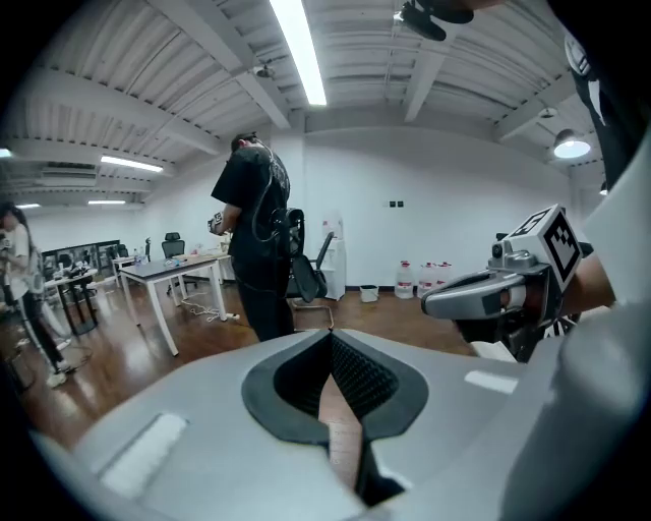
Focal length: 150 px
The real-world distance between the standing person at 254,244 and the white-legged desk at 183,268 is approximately 94 centimetres.
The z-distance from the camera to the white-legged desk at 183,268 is 100 centimetres.
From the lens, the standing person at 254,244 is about 65 centimetres away.
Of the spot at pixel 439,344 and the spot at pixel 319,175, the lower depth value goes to the spot at pixel 439,344.
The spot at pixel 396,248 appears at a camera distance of 202 centimetres.
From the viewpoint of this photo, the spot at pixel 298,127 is 176 centimetres away.
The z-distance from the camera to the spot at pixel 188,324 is 130 centimetres.
